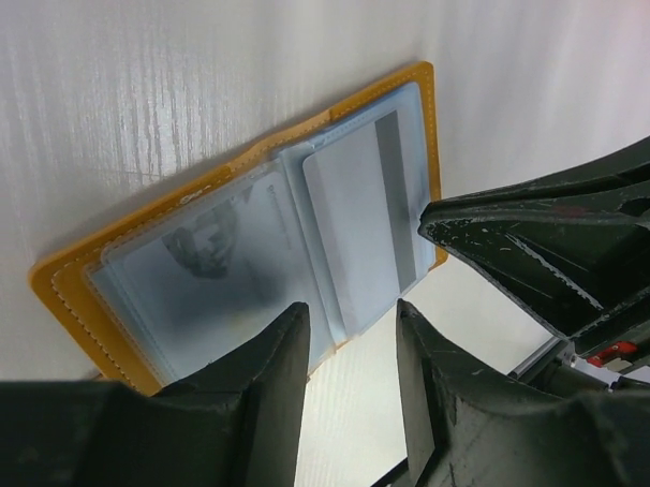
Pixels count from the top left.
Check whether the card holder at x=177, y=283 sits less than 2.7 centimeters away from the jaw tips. No.
